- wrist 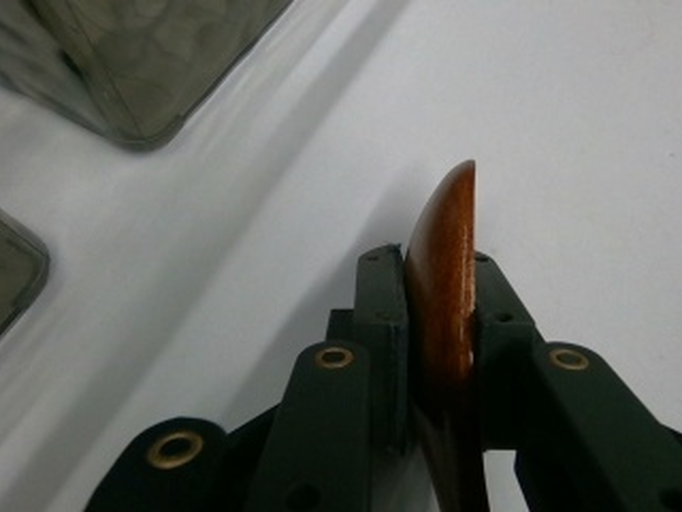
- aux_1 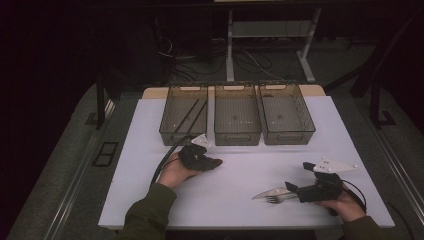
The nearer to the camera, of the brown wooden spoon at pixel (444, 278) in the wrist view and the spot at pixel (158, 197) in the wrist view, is the brown wooden spoon at pixel (444, 278) in the wrist view.
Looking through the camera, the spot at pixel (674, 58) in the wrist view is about one hundred fifty-five millimetres away.
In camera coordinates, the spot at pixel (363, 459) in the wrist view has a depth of fifty-two millimetres.
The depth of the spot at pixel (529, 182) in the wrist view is one hundred thirty-two millimetres.
